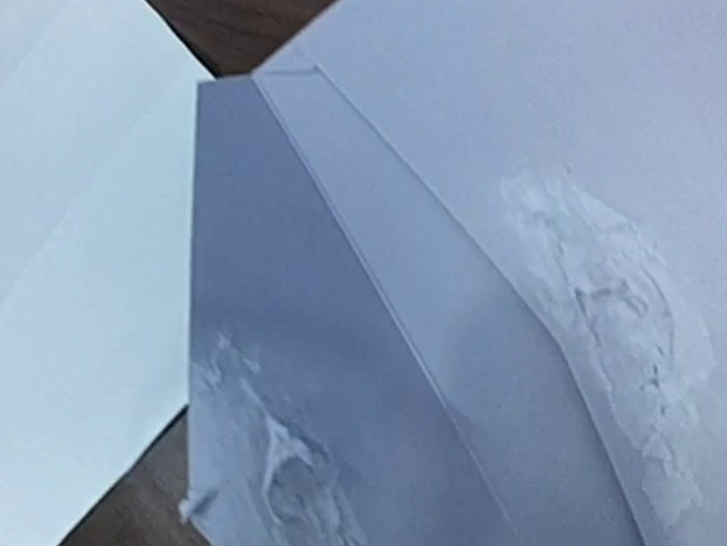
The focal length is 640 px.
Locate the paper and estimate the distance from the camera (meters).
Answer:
(478, 339), 0.136 meters

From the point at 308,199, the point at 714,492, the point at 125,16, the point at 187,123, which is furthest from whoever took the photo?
the point at 125,16

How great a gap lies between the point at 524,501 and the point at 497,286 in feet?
0.151

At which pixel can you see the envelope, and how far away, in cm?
[34, 261], 20.8 cm

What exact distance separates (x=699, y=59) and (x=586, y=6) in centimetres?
3.0

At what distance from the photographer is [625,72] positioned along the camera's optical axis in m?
0.131

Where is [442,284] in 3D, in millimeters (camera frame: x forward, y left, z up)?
(141, -17, -2)

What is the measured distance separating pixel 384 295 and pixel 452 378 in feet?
0.081

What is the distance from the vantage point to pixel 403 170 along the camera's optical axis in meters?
0.151

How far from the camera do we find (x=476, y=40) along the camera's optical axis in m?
0.149

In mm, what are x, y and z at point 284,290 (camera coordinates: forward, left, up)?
(156, 19, -4)

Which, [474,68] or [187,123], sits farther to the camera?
[187,123]

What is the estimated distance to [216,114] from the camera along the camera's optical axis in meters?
0.180

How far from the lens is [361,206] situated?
0.501 ft

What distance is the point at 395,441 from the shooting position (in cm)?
13.7

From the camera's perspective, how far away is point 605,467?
120 millimetres

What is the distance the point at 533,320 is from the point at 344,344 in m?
0.043

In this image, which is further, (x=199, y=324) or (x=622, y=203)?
(x=199, y=324)

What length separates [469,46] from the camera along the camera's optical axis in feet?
0.491
